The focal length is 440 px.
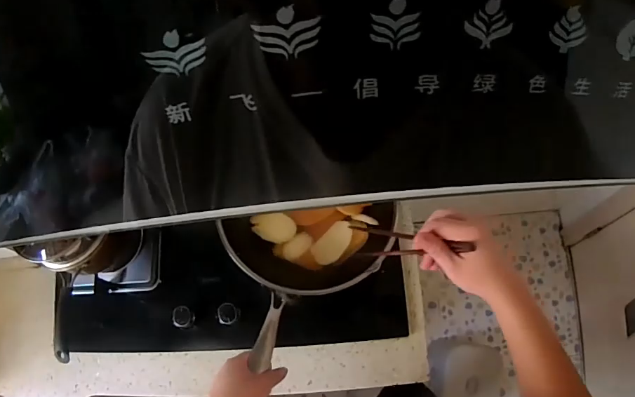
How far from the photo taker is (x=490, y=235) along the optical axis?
0.47m

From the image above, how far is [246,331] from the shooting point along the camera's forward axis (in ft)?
2.87

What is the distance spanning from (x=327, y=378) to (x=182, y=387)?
288 mm

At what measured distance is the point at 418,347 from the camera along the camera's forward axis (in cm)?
77.5

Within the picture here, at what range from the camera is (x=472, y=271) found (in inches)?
18.36

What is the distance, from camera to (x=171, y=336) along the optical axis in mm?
962

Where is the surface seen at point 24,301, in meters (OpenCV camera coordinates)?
(-0.682, 0.227, 0.823)

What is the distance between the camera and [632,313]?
1144 millimetres

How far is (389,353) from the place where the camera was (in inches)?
30.57

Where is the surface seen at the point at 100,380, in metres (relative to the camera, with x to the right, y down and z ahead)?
(-0.451, 0.376, 0.765)

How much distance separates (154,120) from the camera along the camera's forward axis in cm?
38.8

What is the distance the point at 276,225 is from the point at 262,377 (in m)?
0.26

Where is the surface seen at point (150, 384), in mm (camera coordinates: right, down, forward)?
(-334, 373, 769)

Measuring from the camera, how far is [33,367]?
78.5 cm
